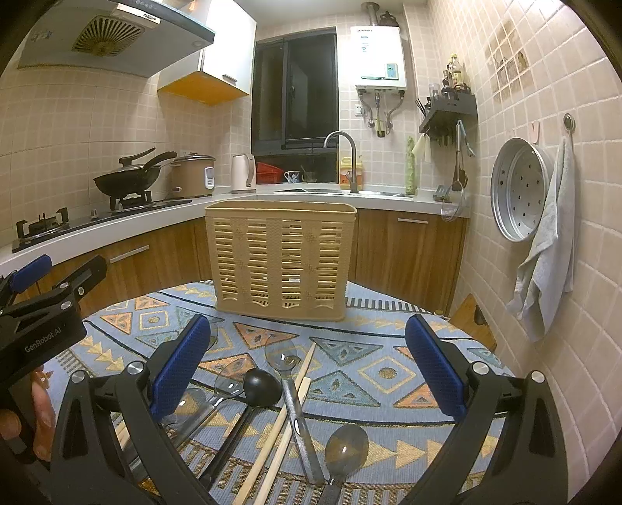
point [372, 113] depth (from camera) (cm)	138
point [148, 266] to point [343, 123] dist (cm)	148
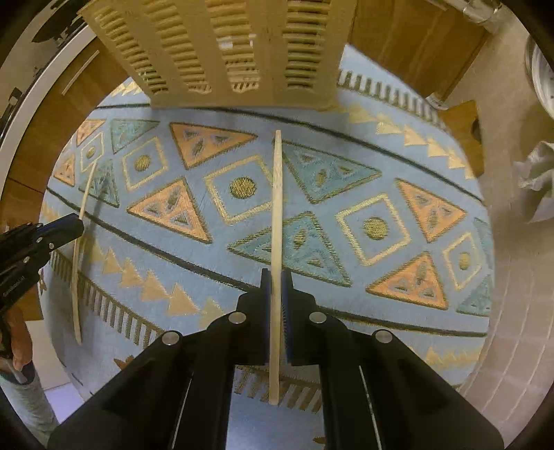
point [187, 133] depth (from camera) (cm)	17
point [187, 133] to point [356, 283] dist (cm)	19
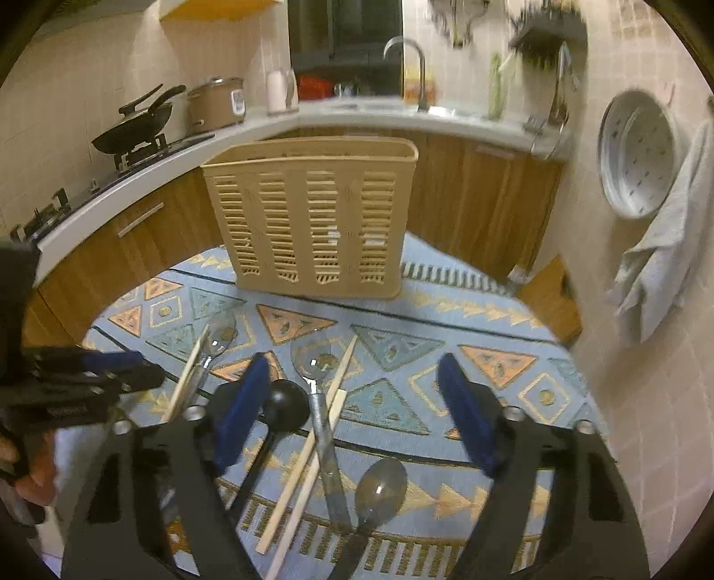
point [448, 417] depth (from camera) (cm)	19
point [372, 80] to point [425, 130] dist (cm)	78
